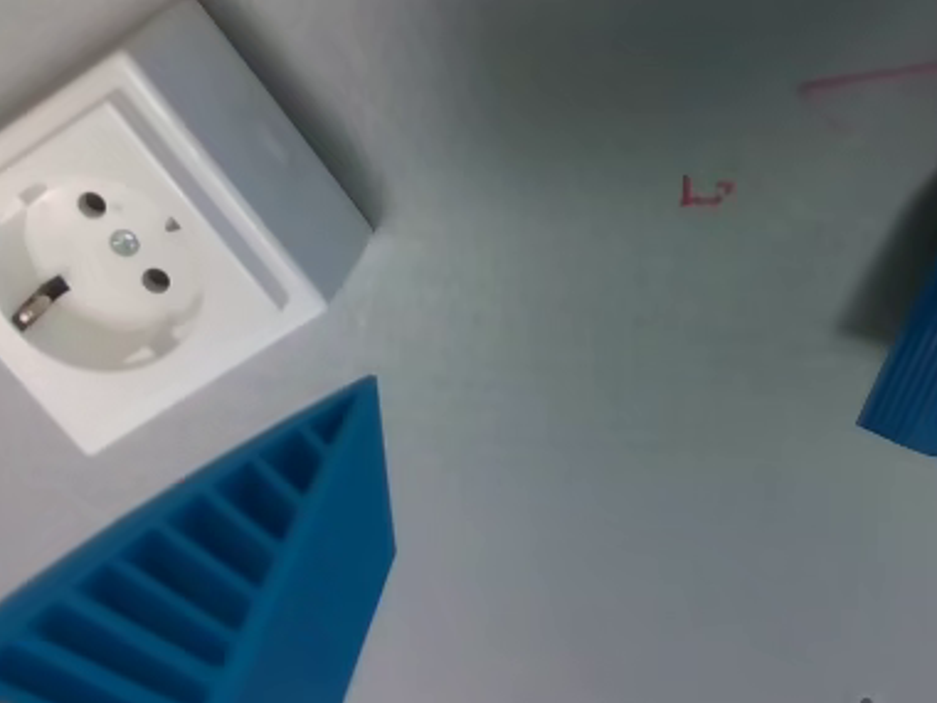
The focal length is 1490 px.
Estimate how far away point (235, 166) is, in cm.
28.9
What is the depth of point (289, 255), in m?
0.291
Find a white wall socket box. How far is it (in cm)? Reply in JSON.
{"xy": [151, 225], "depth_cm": 29.4}
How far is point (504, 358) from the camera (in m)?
0.350
